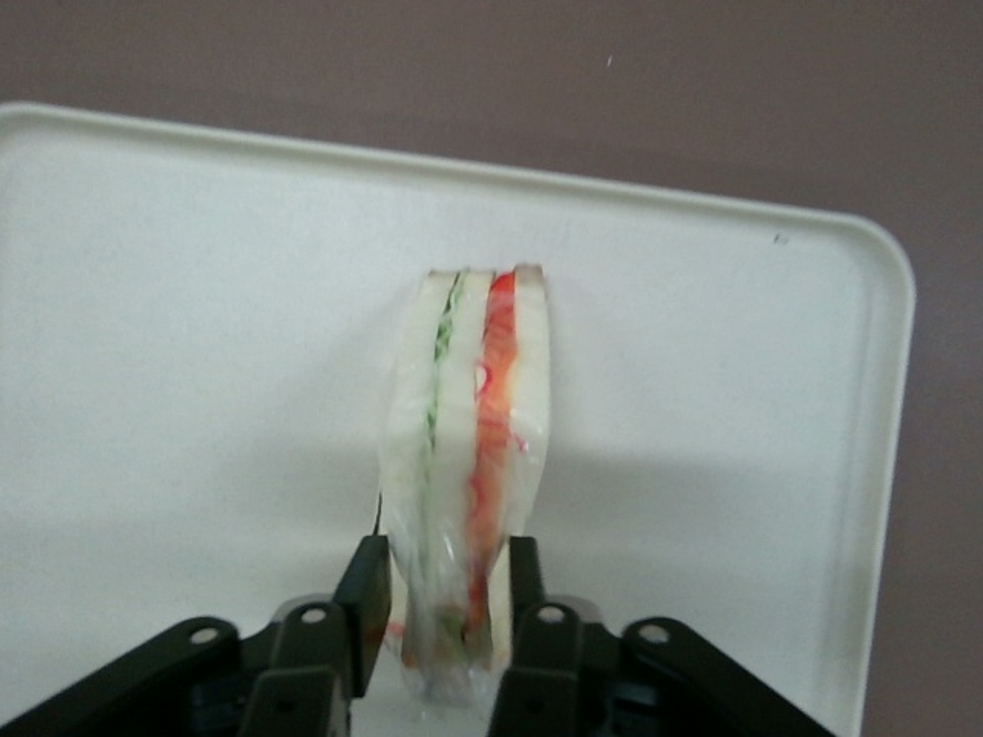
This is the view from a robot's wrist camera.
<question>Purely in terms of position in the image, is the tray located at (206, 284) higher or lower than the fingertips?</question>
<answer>Higher.</answer>
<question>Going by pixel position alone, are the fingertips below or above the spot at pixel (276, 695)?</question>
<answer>Above.</answer>
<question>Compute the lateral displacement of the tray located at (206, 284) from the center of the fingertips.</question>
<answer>Left 10.0 centimetres.</answer>
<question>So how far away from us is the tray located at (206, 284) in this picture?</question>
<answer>23.0 centimetres.</answer>
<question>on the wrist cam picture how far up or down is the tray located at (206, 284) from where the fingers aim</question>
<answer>Up 7.6 centimetres.</answer>
